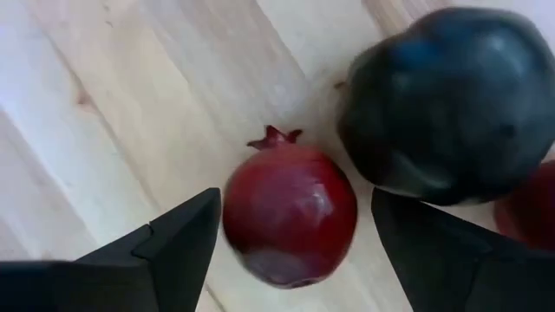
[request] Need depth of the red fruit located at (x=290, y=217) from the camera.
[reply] About 87 mm
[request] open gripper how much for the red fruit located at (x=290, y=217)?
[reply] About 47 mm
